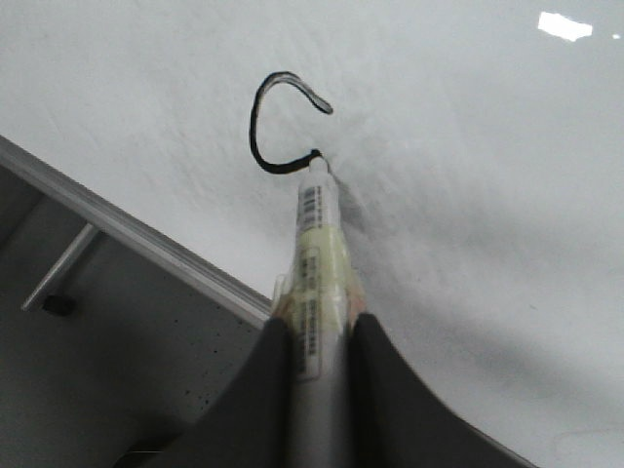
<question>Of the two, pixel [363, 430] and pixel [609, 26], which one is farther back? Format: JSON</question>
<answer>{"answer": "pixel [609, 26]"}</answer>
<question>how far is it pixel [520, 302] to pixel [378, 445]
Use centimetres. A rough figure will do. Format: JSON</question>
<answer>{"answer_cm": 12}</answer>
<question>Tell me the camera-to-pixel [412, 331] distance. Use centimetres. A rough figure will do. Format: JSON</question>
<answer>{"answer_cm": 20}</answer>
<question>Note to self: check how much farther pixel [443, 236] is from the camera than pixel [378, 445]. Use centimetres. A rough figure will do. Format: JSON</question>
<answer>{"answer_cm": 11}</answer>
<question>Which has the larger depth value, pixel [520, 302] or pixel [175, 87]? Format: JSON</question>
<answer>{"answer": "pixel [175, 87]"}</answer>
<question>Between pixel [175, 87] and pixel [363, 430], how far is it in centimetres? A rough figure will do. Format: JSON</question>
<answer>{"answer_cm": 18}</answer>
